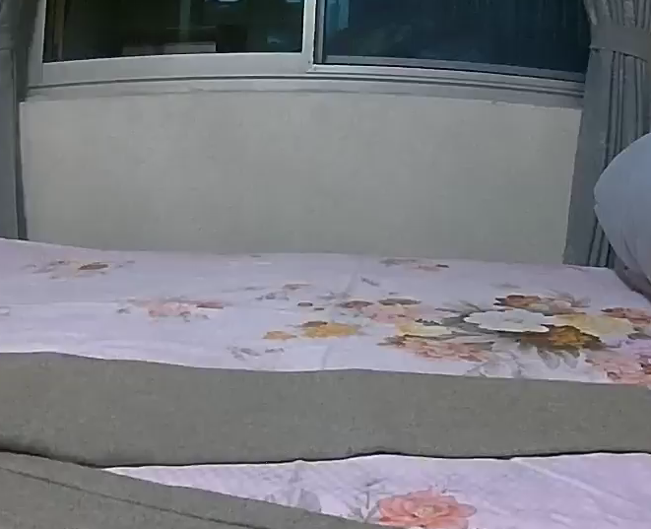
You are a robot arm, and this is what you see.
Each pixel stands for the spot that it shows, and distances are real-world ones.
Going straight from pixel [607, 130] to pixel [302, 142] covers seventy-nine centimetres.
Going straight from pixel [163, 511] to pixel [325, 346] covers thirty-nine centimetres.
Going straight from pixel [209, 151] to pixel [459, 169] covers sixty-six centimetres.
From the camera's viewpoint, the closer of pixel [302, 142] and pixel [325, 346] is pixel [325, 346].
